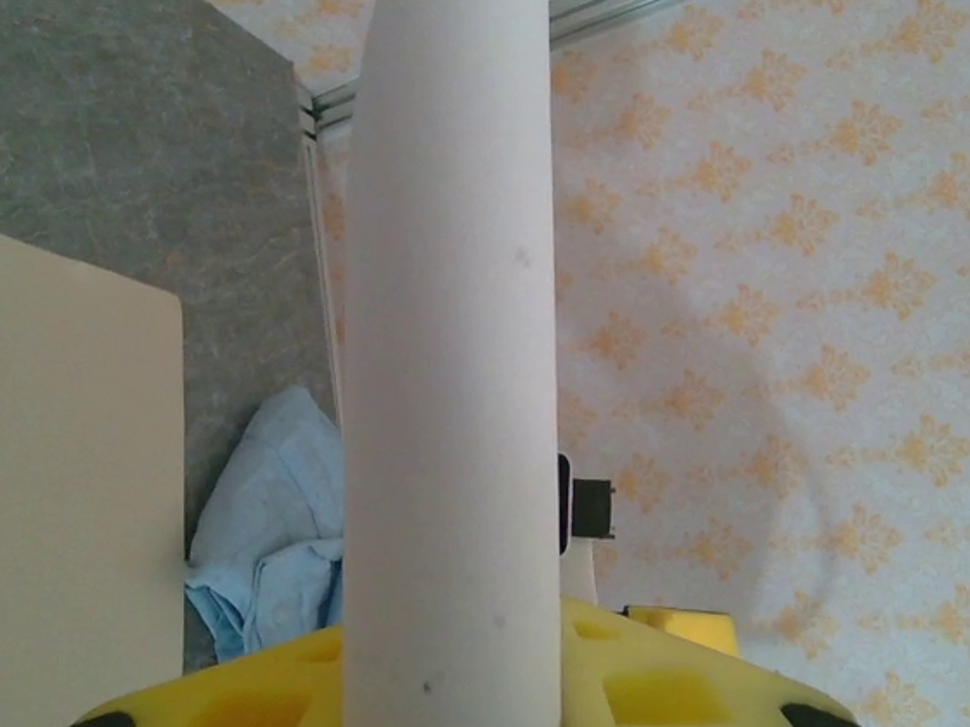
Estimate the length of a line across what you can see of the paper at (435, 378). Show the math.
Actual size ≈ 2.0 cm
Edges: (345, 379), (553, 378)
Size in the image = sqrt((553 - 345)^2 + (379 - 378)^2) = 208 px
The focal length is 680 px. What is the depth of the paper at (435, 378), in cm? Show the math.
Distance = focal length * actual size / size in the image = 680 * 2.0 / 208 = 6.5 cm
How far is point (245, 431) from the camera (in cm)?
56.0
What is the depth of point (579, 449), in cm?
67.8
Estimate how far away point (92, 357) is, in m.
0.456
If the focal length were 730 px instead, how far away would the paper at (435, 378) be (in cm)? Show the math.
Distance = focal length * actual size / size in the image = 730 * 2.0 / 208 = 7.0 cm
